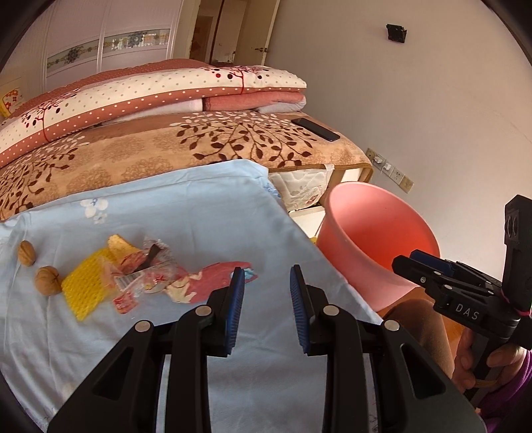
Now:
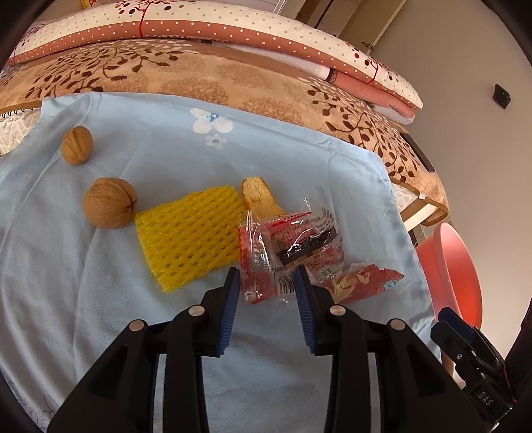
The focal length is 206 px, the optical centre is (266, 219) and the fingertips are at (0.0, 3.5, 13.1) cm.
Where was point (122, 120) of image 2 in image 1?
[45, 226]
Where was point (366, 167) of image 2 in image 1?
[230, 176]
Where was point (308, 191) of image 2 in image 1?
[168, 224]
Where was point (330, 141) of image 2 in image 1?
[189, 173]
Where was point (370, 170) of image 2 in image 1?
[235, 177]
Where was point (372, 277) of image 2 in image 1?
[202, 274]
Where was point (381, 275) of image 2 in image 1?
[212, 270]
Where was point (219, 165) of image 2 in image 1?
[103, 234]
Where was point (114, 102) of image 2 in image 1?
[37, 215]
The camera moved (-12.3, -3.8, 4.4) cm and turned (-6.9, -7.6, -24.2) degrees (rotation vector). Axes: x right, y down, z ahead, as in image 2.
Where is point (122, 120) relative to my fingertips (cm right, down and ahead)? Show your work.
In image 1: (45, 226)
Lens distortion: too large to triangulate
Depth ≈ 15.2 cm
Right of the camera ≈ -14.8 cm
Down from the camera ≈ -10.2 cm
Offset = (right, down, depth) - fingertips = (-14.8, -10.2, 15.2) - (0.0, 3.5, 13.1) = (-14.8, -13.7, 2.1) cm
Between the fingers? no
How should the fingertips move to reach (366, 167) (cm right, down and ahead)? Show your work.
In image 1: (230, 176)
Lens distortion: too large to triangulate
Depth ≈ 27.1 cm
Right of the camera ≈ 14.8 cm
Down from the camera ≈ -7.8 cm
Offset = (right, down, depth) - fingertips = (14.8, -7.8, 27.1) - (0.0, 3.5, 13.1) = (14.8, -11.3, 14.0) cm
Between the fingers? no
